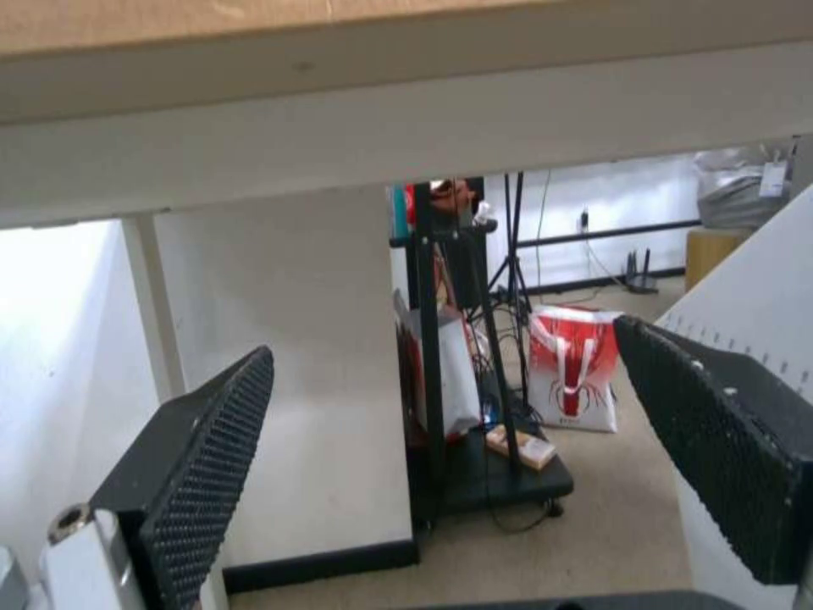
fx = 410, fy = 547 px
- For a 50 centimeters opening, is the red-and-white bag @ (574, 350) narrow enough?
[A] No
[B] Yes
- [B] Yes
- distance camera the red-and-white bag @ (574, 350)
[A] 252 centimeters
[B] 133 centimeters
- [B] 133 centimeters
